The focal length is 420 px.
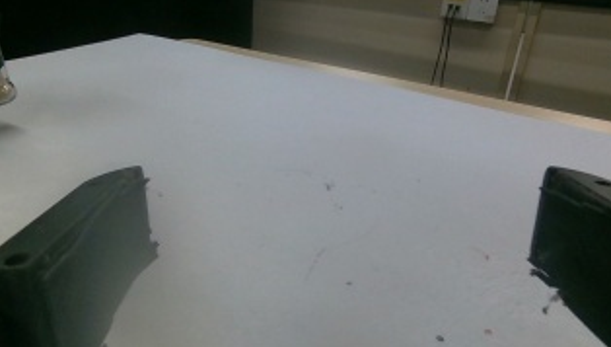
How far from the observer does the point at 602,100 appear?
1.303 metres

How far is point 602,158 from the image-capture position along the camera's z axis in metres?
0.327

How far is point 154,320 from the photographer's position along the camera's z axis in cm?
18.2

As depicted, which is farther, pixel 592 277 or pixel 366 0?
pixel 366 0

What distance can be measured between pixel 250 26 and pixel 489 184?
1316 mm

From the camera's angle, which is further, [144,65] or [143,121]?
[144,65]

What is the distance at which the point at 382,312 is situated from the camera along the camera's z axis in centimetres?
18.9

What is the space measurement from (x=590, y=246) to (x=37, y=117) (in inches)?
16.00

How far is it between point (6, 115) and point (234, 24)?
110.3cm

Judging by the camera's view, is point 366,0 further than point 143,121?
Yes

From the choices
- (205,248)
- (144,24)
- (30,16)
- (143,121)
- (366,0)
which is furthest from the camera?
(366,0)

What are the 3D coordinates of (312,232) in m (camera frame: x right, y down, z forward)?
(0.004, 0.033, 0.236)

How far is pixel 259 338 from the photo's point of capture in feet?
0.577

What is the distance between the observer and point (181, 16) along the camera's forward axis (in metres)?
1.179

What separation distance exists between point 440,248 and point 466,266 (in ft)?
0.053

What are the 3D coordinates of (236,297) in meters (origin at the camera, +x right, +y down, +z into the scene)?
(-0.031, 0.056, 0.194)

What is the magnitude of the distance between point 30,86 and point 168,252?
0.328m

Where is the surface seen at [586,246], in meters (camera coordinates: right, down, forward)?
(0.053, 0.014, 0.081)

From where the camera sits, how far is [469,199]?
0.893 feet

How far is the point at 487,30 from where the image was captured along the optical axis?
138.4 cm

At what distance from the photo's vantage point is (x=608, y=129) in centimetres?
43.1

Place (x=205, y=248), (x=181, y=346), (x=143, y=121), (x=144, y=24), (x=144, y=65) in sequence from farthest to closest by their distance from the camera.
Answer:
(x=144, y=24)
(x=144, y=65)
(x=143, y=121)
(x=205, y=248)
(x=181, y=346)

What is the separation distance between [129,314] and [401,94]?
1.150 feet
